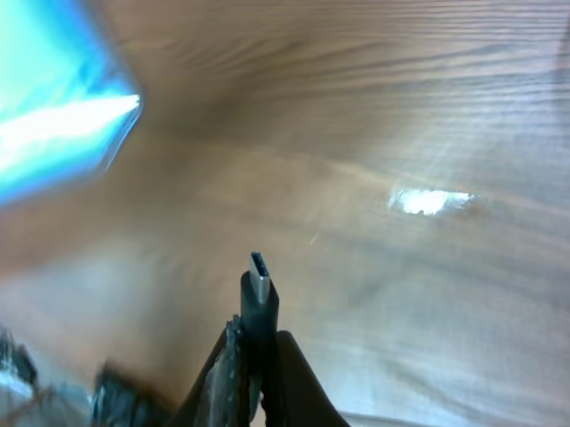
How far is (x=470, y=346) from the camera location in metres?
0.357

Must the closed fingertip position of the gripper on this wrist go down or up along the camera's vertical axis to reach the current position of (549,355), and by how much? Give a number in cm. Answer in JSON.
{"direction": "down", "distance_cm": 8.5}

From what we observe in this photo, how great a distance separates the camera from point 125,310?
1.845 feet

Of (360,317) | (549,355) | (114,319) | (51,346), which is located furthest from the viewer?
(51,346)

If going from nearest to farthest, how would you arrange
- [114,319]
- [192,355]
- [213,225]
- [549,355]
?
[549,355] < [213,225] < [192,355] < [114,319]

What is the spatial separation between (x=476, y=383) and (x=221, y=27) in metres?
0.460

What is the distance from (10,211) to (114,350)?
34.1 cm

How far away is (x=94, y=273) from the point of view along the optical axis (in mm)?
587

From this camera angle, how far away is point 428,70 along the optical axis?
1.165 ft

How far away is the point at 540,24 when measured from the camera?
0.316m

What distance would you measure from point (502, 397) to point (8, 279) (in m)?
0.802

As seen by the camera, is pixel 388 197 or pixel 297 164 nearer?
pixel 388 197

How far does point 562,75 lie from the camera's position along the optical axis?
312 millimetres

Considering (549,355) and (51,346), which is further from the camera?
(51,346)

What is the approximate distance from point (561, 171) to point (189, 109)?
39.1 cm

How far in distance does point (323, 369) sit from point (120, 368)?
13.33 inches

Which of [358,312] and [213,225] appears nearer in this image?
[358,312]

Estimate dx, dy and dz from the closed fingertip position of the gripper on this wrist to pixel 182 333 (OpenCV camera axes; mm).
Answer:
(-134, 128, 419)

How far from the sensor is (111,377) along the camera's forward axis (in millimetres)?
575

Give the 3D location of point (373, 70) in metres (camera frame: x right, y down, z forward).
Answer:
(0.086, -0.139, 0.377)

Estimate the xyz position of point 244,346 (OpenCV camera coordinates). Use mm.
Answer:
(-9, 29, 82)

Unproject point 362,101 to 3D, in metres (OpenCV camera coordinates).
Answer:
(0.077, -0.111, 0.384)

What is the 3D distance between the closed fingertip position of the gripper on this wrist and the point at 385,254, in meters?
0.308

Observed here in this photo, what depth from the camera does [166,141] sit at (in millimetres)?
500

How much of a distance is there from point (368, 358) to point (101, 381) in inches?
16.77

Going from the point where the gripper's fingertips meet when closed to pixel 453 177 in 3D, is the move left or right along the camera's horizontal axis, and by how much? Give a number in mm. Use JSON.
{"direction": "right", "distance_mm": 155}

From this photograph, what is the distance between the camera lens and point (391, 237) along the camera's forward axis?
38.2cm
